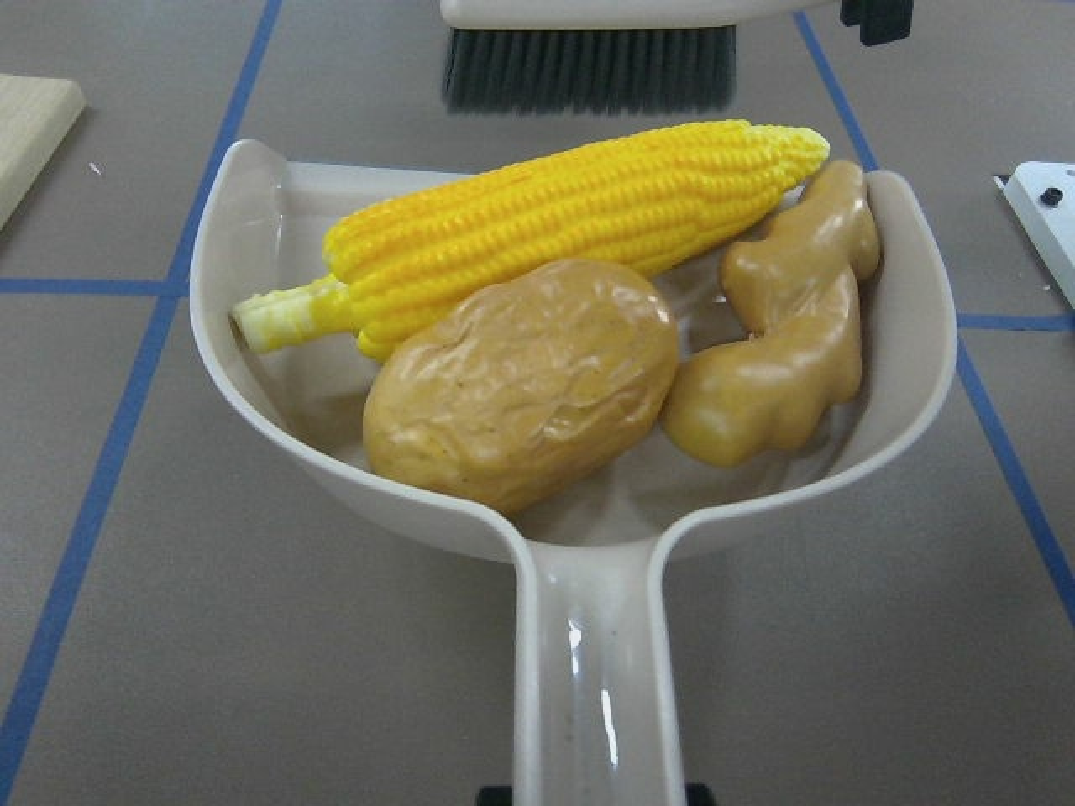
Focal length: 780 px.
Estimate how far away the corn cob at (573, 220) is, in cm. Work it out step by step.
Physical size: about 19.5 cm
Opposite edges: (239, 324), (826, 143)
Size in the image = sqrt((826 - 239)^2 + (324 - 143)^2) = 614 px
Distance from the camera = focal length * physical size / size in the image = 780 * 19.5 / 614 = 24.8 cm
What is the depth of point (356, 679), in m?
0.288
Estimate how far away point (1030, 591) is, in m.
0.334
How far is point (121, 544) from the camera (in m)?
0.314
